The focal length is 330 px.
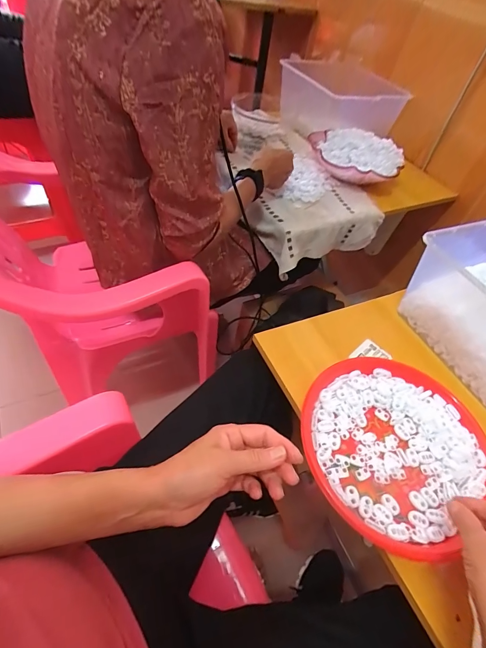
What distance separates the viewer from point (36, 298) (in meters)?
0.48

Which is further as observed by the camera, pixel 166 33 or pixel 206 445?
pixel 166 33

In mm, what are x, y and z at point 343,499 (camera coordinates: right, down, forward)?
(111, 195, 360)

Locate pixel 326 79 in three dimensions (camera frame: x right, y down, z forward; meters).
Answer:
(0.251, -0.734, 1.040)

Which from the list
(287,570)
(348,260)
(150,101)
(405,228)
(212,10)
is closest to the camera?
(212,10)

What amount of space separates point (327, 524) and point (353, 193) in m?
0.76

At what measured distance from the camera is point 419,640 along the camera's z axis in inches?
13.70

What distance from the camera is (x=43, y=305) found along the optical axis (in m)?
0.48

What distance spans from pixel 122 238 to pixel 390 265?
894mm

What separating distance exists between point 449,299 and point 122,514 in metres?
0.52

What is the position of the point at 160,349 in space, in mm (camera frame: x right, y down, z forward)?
(-260, 84, 1054)

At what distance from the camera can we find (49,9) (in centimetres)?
45.5

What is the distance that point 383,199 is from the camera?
826 mm

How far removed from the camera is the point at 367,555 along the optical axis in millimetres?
752

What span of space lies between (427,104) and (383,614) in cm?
116.1

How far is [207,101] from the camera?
41.8 centimetres

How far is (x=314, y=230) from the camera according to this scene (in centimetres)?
71.0

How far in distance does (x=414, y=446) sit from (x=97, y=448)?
1.273 ft

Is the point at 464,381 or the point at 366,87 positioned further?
the point at 366,87

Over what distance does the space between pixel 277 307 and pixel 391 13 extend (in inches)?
41.11

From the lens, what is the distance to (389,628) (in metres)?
0.36

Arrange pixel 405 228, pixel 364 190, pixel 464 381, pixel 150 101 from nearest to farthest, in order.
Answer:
pixel 150 101 < pixel 464 381 < pixel 364 190 < pixel 405 228
